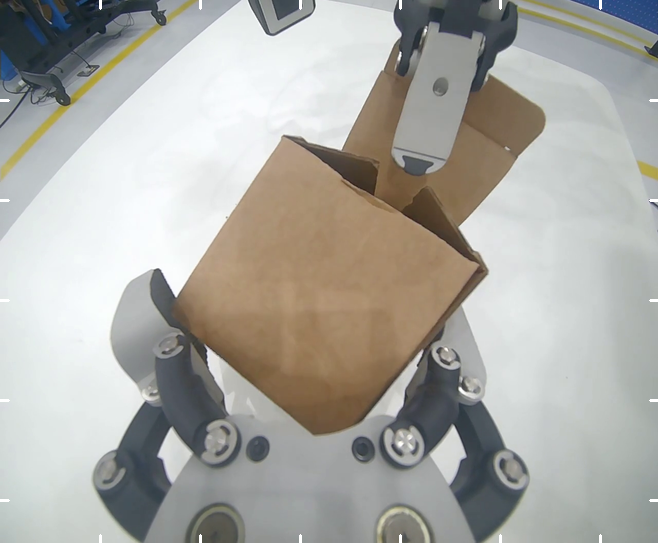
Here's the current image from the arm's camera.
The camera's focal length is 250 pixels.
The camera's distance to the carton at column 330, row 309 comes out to 8.4 centimetres.
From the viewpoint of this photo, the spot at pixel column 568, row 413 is 15.1 centimetres away.
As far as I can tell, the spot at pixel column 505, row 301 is 18.1 centimetres from the camera.
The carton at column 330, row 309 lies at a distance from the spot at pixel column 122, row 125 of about 31.9 centimetres.
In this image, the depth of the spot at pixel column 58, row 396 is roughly 15.0 centimetres.
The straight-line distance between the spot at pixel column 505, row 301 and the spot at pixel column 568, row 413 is 8.4 centimetres.
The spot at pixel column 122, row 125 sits 25.0 centimetres from the camera.
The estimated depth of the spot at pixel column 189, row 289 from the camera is 9.1 centimetres.
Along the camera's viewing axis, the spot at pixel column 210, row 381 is 7.7 centimetres out.
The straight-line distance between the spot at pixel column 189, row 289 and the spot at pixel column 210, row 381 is 3.4 centimetres.
